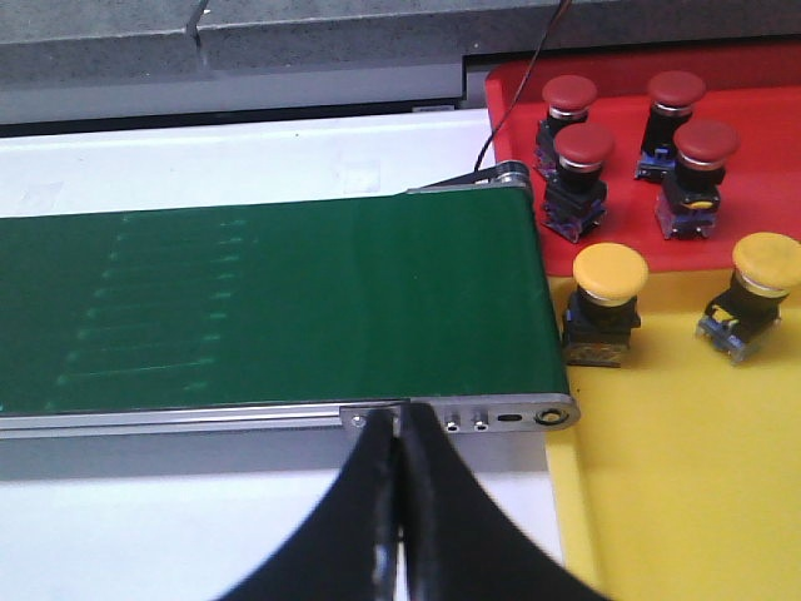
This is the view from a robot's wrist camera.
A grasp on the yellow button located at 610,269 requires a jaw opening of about 37 millimetres.
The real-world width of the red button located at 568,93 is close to 36 millimetres.
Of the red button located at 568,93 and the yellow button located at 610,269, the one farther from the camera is the red button.
